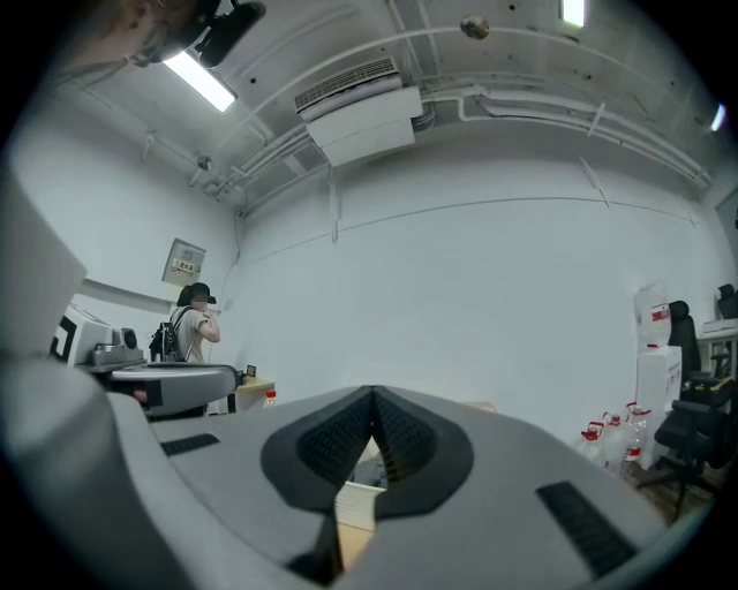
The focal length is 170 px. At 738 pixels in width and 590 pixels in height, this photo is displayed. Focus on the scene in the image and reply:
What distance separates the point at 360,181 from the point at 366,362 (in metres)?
1.789

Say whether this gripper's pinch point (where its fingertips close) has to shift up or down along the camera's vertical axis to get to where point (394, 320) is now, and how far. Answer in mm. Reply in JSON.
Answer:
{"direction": "down", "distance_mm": 107}

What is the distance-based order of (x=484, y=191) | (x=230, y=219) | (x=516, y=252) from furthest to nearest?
(x=230, y=219)
(x=484, y=191)
(x=516, y=252)

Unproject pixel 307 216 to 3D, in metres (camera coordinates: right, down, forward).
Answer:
(-0.733, -0.938, 1.812)

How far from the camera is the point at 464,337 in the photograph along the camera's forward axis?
1022 millimetres

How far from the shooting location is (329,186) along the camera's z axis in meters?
1.806

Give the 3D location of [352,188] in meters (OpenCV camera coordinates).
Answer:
(-0.209, -1.186, 1.691)

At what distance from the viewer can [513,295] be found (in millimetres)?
951

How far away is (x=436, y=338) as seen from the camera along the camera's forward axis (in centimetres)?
108.5

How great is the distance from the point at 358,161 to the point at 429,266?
64.14 inches

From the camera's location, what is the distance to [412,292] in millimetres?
1208

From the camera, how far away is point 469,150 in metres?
1.279

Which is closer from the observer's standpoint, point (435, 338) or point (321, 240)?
point (435, 338)

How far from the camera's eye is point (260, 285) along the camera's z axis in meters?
1.876

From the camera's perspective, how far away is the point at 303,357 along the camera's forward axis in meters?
1.428

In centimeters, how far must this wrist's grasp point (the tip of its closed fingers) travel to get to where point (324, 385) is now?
141.4

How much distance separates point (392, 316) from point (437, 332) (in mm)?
327

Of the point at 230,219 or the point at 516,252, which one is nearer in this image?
the point at 516,252

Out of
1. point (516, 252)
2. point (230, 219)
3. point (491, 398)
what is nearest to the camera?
point (491, 398)

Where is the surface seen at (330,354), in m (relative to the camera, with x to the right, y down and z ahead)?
(-0.331, 0.451, 1.340)

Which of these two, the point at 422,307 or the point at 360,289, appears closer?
the point at 422,307

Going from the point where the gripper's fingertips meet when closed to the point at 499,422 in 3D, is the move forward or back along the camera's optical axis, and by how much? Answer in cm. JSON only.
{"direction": "back", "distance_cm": 4.5}

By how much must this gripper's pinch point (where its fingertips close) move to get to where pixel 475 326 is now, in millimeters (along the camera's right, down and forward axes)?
(669, 128, 901)

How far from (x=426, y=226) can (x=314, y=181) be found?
1633 millimetres

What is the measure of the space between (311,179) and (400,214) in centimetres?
139.6

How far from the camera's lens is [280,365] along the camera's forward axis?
151.3cm

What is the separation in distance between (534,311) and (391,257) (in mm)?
1075
